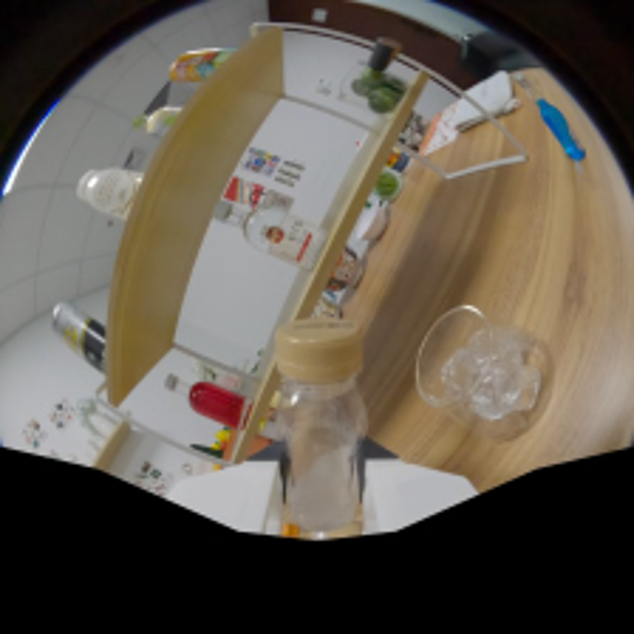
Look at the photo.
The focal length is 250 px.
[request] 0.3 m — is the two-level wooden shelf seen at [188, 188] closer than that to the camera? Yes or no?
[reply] yes
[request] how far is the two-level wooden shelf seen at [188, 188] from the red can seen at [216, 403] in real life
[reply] 0.232 m
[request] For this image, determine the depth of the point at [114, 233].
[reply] 1.552 m
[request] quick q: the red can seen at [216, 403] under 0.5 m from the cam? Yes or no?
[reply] yes
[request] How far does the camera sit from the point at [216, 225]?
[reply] 1.812 m
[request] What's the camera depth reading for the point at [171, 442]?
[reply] 0.213 m
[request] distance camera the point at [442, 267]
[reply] 0.290 m
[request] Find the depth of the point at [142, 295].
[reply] 0.221 m
